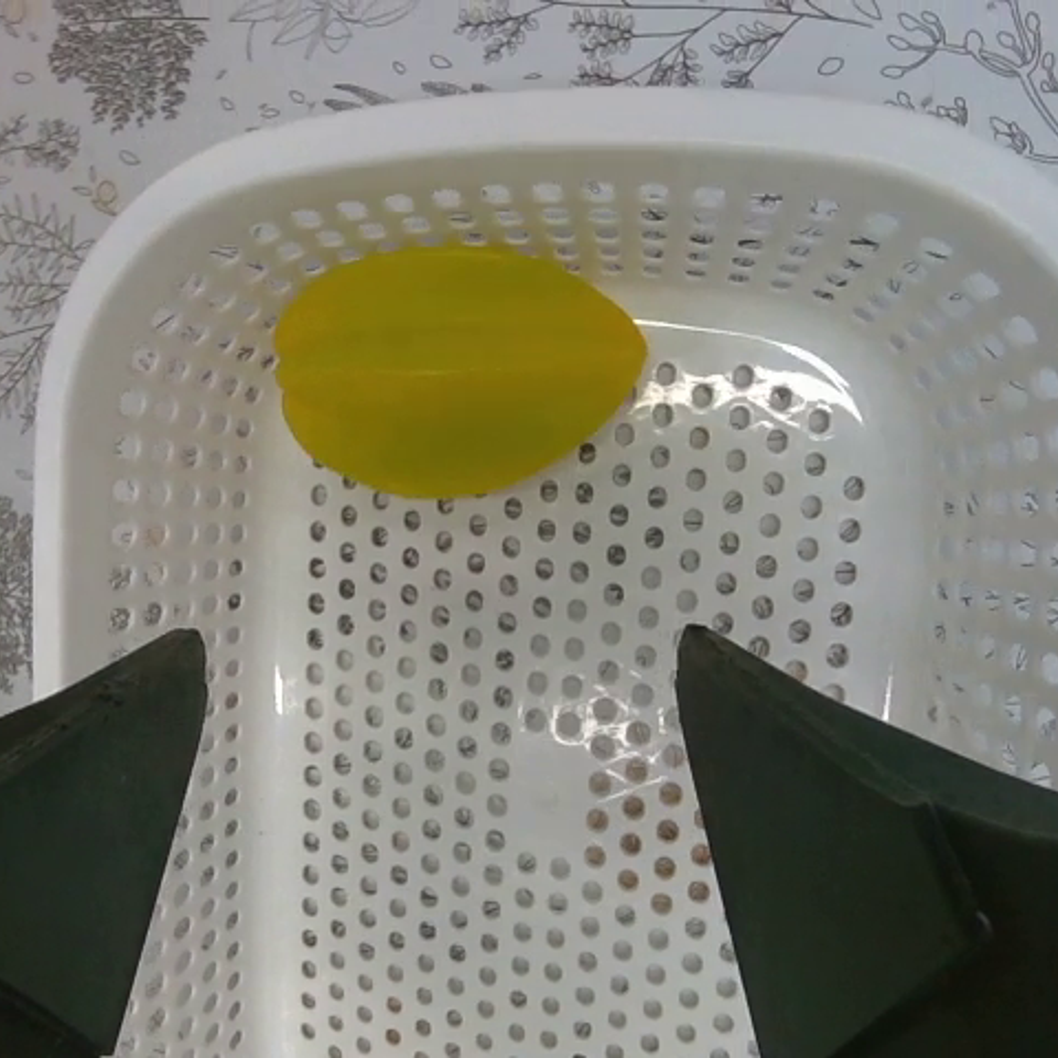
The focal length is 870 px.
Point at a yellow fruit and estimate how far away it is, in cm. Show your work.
Location: (444, 373)
Opposite edges: (278, 372), (638, 372)
Span in pixels = 638 − 278 = 360 px
Physical span ≈ 9.2 cm
Distance from the camera = focal length × physical span ÷ span in pixels = 870 × 9.2 ÷ 360 = 22.2 cm
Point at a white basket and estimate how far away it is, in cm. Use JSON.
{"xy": [871, 468], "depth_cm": 23.8}
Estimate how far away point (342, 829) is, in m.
0.297
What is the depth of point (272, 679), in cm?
29.0
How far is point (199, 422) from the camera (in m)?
0.248
